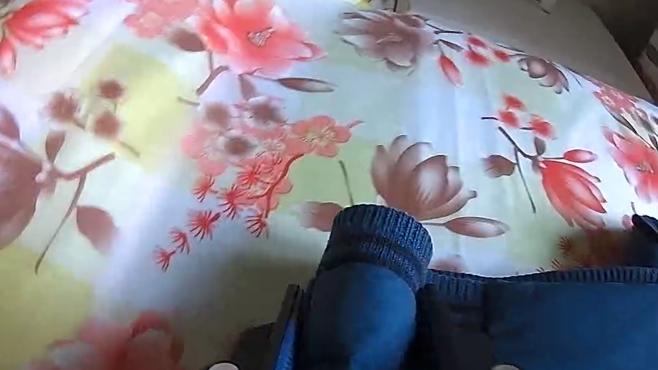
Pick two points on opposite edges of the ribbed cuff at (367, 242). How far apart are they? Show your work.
Actual span ~ 3.2 cm
Edge pixels: (330, 235), (431, 255)
Span in pixels = sqrt((431 - 330)**2 + (255 - 235)**2) = 103 px
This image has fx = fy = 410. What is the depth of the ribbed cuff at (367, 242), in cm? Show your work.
Distance from the camera = focal length * actual span / span in pixels = 410 * 3.2 / 103 = 12.7 cm
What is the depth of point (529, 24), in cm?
65.0
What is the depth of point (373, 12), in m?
0.28
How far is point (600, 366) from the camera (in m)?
0.11
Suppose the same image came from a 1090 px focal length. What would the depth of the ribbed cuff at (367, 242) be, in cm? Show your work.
Distance from the camera = focal length * actual span / span in pixels = 1090 * 3.2 / 103 = 33.9 cm
